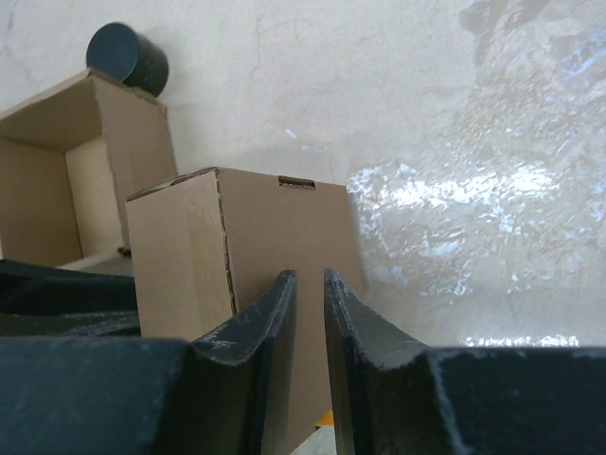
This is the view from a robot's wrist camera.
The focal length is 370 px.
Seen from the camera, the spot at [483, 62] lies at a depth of 214 millimeters.
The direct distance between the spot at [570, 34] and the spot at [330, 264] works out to 182 millimeters.
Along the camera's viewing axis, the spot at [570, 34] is 202 millimeters out.
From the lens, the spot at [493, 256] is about 210 millimeters away.
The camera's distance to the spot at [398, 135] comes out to 227 millimeters.
